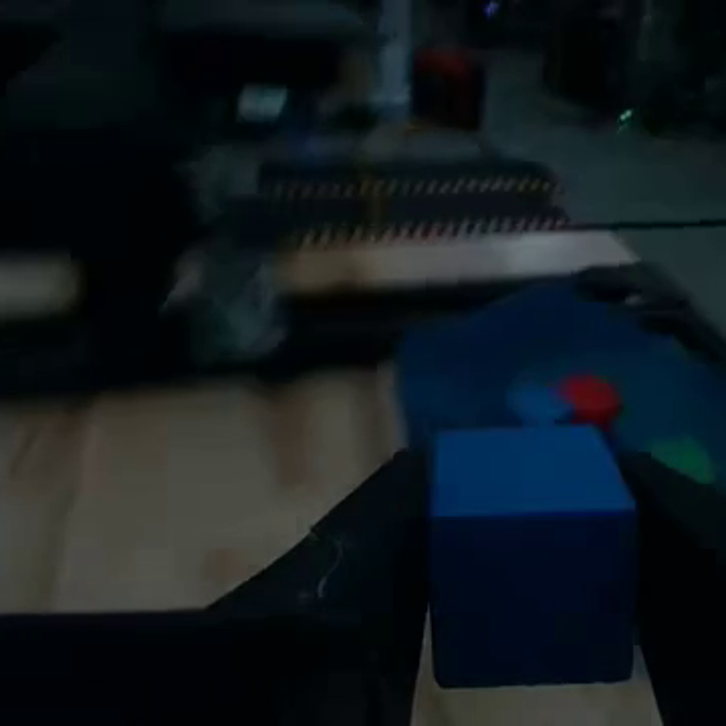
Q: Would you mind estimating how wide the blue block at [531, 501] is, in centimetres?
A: 2.7 centimetres.
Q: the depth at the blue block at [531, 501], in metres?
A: 0.085 metres.
